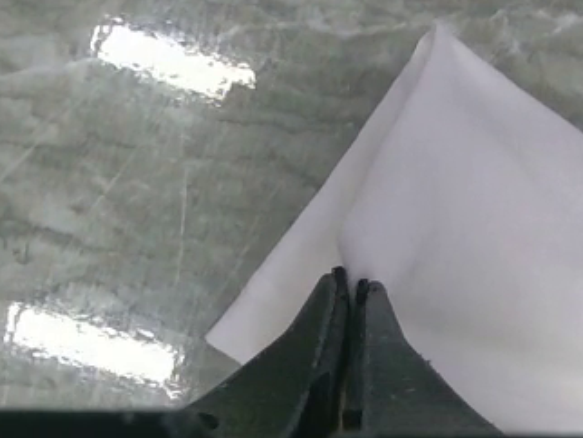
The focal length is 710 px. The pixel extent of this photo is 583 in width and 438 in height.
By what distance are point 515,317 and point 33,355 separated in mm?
137

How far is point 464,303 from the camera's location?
0.205 meters

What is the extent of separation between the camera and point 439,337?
207 mm

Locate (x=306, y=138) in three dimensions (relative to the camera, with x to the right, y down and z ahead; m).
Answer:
(0.005, -0.022, 0.198)

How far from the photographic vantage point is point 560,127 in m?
0.198

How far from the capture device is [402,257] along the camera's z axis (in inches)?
7.99

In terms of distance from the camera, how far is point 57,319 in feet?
0.671

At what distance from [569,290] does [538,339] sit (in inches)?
0.69

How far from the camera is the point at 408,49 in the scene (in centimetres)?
19.5

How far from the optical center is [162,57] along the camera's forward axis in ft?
0.638

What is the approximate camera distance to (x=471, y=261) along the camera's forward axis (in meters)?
0.203

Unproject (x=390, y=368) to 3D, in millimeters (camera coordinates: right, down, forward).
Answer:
(13, 20, 94)

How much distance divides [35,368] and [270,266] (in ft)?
0.231

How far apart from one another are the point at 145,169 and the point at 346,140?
5.5 cm

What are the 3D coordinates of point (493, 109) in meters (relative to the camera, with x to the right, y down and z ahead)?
(0.058, -0.031, 0.197)

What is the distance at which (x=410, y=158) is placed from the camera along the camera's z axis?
0.199 meters

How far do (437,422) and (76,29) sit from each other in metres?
0.155

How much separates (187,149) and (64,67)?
38mm
